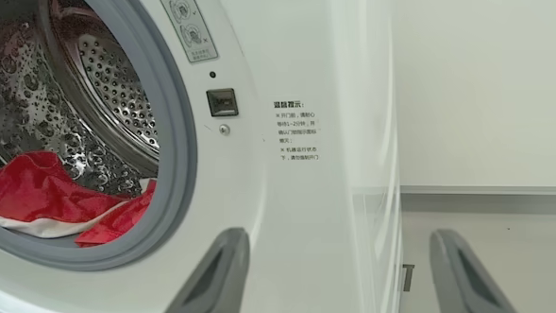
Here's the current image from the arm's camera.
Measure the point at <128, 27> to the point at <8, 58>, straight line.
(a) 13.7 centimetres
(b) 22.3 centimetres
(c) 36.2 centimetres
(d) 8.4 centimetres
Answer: (c) 36.2 centimetres
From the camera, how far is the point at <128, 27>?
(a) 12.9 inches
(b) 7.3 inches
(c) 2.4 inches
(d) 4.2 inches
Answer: (a) 12.9 inches
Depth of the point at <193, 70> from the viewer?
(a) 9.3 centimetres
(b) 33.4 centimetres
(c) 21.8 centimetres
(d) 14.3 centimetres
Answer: (b) 33.4 centimetres
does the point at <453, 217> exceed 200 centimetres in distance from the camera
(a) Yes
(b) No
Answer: (b) No
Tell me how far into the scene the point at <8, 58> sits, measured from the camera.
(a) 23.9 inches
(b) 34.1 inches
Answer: (a) 23.9 inches
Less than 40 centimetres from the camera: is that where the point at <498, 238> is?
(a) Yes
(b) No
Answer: (b) No
